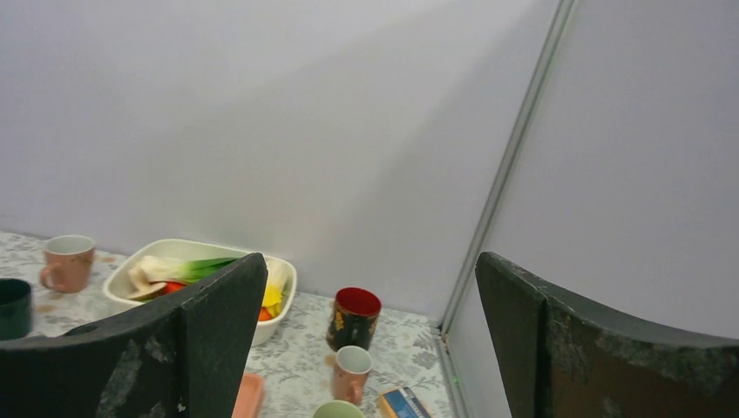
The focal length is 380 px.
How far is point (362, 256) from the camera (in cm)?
97.3
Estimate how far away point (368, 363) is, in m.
0.692
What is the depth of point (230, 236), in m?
0.945
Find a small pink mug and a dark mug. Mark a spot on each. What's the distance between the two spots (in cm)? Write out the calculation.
Small pink mug: pixel (68, 248), depth ~ 77.8 cm
Dark mug: pixel (360, 317), depth ~ 77.0 cm
Difference in the image plane ~ 62.6 cm
Depth difference = 77.8 - 77.0 = 0.8 cm
Distance = sqrt(difference in the image plane**2 + depth difference**2) = sqrt(62.6**2 + 0.8**2) = 62.6 cm
